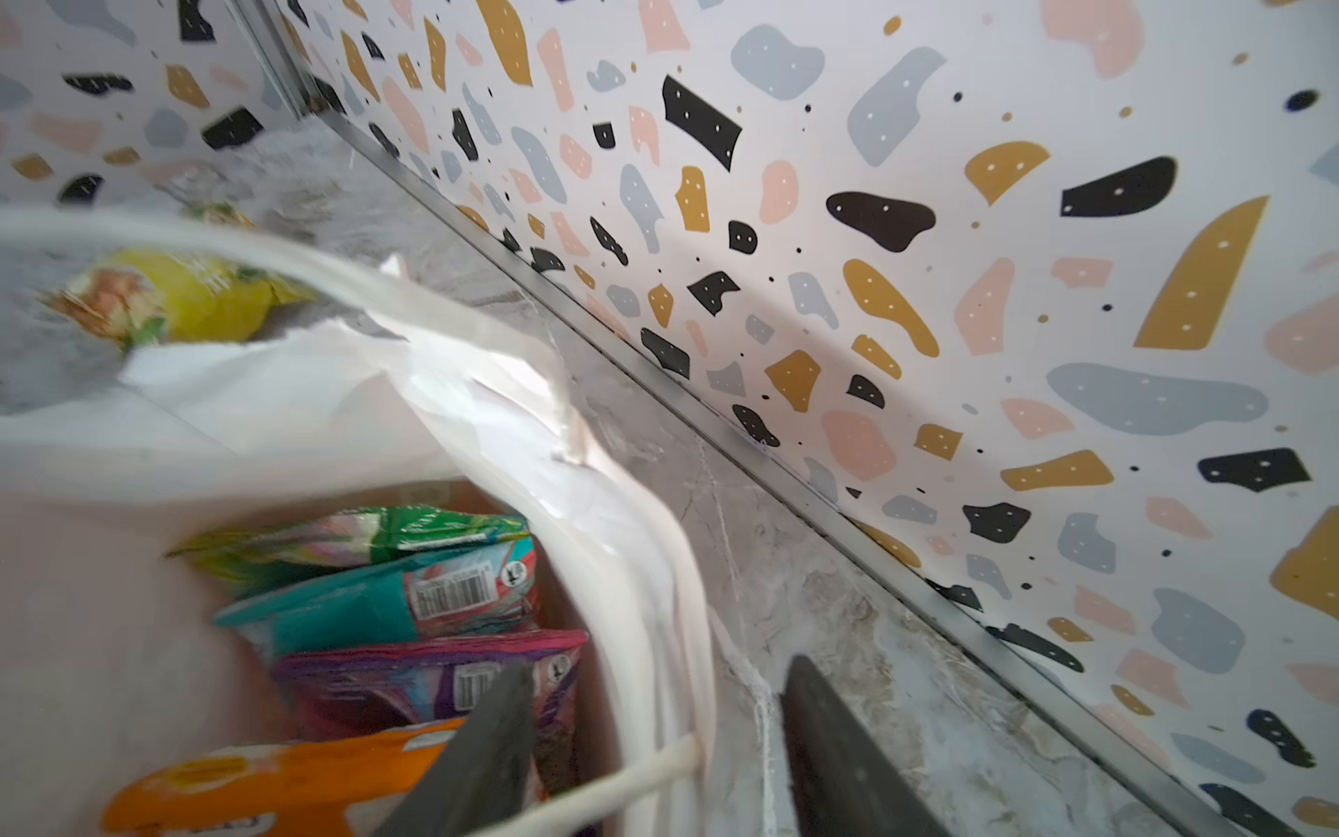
Teleop here, how wide is the teal packet @ (448, 591) so I can set the jaws?
(A) 2.5 in
(B) 1.3 in
(B)

Taking depth into account, what's the distance between the teal packet @ (448, 591) and the green packet @ (262, 559)?
(A) 6.2 in
(B) 2.9 in
(B)

